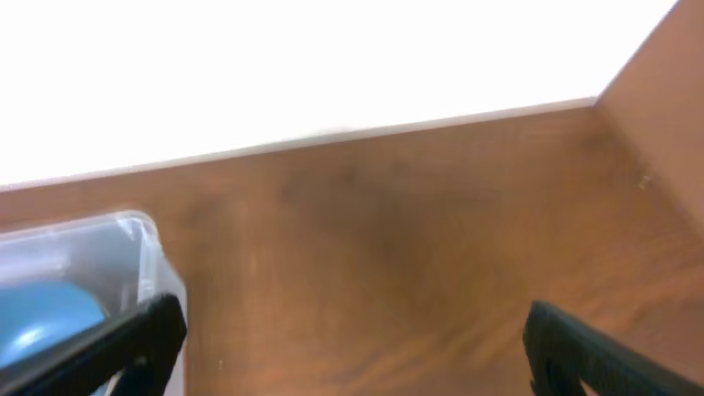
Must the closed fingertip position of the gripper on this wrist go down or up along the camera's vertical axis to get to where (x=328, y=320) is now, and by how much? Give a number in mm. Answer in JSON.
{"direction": "down", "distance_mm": 108}

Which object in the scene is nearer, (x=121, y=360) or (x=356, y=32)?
(x=121, y=360)

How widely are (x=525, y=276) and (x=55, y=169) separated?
65.1cm

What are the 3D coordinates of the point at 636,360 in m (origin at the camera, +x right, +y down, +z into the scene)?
(0.050, 0.028, 0.061)

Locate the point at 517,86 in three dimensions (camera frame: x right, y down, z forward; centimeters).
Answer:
(26.0, -17.0, 54.8)

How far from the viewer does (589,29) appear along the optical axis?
1.569 feet

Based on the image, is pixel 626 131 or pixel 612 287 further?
pixel 626 131

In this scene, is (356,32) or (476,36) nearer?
(356,32)

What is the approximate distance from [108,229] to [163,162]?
0.22 meters

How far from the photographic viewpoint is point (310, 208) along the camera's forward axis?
48.7cm

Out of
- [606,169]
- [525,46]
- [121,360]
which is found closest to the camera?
[121,360]

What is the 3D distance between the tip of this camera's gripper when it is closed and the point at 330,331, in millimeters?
332

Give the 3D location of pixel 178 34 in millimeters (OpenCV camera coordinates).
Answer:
(-179, -171, 374)

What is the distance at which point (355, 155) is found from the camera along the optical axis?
1.757 ft

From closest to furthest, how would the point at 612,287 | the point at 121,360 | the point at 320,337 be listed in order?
1. the point at 121,360
2. the point at 320,337
3. the point at 612,287

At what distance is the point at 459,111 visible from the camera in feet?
1.87

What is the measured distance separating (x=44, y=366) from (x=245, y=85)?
1.396ft

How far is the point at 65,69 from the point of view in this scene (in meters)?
0.38

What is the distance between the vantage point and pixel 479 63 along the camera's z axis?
0.49 m

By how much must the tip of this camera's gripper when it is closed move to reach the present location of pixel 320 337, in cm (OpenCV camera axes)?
(-3.1, 12.3, 30.6)

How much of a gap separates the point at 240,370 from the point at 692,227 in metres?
0.61

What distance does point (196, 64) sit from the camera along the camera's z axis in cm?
40.6

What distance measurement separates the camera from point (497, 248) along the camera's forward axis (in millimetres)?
461

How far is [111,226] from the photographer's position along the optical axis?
323 millimetres

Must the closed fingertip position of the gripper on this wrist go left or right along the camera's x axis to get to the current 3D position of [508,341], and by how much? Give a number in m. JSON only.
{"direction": "right", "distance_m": 0.181}

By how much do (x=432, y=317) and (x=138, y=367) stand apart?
1.238 feet

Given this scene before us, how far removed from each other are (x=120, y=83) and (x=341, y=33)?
261 mm
